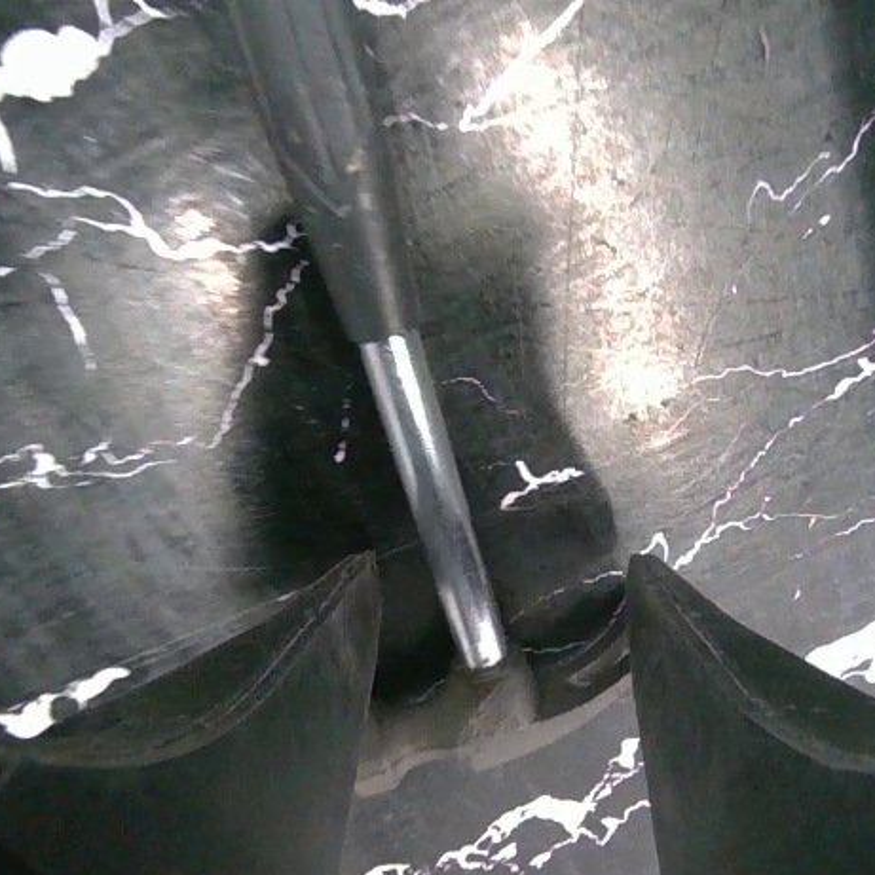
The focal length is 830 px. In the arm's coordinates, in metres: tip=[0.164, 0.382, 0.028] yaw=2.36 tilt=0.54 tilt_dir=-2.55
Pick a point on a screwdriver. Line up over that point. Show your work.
Screwdriver: pixel (310, 61)
Going straight down, the gripper lands at: (466, 561)
Error right in the image: about -0.022 m
Error up in the image: about 0.081 m
Image right, in the arm's axes = (cos(yaw), sin(yaw)) = (cos(2.36), sin(2.36)) = (-0.710, 0.704)
Image up, in the arm's axes = (-sin(yaw), cos(yaw)) = (-0.704, -0.710)
Move = error right * image right + error up * image up = -0.022 * (-0.710, 0.704) + 0.081 * (-0.704, -0.710) = (-0.041, -0.073) m
New position = tip + move = (0.164, 0.382) + (-0.041, -0.073) = (0.123, 0.309) m
Distance to move = sqrt((-0.041)^2 + (-0.073)^2) = 0.084 m
Lined up to begin with (within 0.02 m)? 0.084 >= 0.02, so no
